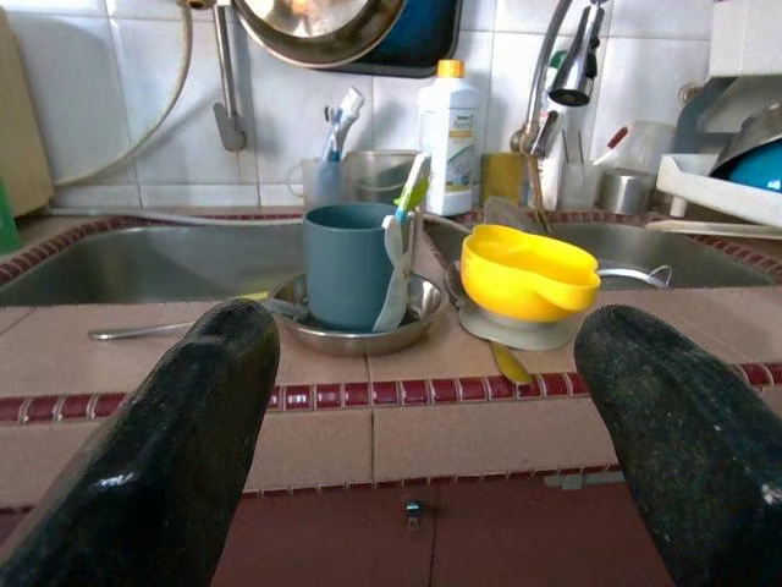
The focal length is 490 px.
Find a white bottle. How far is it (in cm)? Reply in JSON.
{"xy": [449, 103], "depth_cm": 70.1}
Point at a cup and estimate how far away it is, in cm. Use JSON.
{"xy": [348, 268], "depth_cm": 34.1}
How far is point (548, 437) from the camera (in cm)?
35.0
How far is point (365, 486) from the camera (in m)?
0.354
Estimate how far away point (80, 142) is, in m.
0.745
